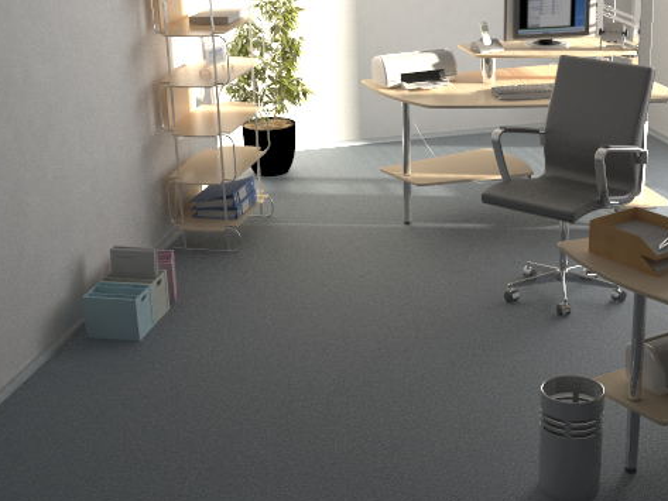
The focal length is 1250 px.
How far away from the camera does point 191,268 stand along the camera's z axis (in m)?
6.32

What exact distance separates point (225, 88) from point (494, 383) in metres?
3.78

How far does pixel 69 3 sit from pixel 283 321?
1.66 m

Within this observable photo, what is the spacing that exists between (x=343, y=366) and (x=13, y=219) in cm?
146

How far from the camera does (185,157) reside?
691 centimetres

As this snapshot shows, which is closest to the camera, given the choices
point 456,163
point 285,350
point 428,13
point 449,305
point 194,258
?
point 285,350

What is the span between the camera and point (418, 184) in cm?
660

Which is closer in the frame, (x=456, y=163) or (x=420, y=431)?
(x=420, y=431)

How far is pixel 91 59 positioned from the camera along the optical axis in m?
5.70

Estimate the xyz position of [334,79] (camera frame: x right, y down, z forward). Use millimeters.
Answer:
(3, -1122, 8276)

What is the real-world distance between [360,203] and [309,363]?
2148 millimetres

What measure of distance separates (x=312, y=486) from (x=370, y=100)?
448cm

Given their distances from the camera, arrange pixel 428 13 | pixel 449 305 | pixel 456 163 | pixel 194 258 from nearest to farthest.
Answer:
pixel 449 305 < pixel 194 258 < pixel 456 163 < pixel 428 13

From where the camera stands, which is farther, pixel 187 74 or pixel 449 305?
pixel 187 74

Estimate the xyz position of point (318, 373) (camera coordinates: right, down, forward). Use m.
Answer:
(-0.06, 0.50, 5.12)

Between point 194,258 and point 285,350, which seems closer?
point 285,350

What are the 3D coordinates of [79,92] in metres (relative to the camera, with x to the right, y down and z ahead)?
(-1.12, -0.70, 5.60)

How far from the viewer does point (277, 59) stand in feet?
25.4

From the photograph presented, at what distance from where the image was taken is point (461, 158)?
7.01 meters

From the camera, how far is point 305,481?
170 inches

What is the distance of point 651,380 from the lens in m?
4.19

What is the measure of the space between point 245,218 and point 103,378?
1692 mm

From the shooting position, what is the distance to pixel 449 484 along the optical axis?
425 centimetres
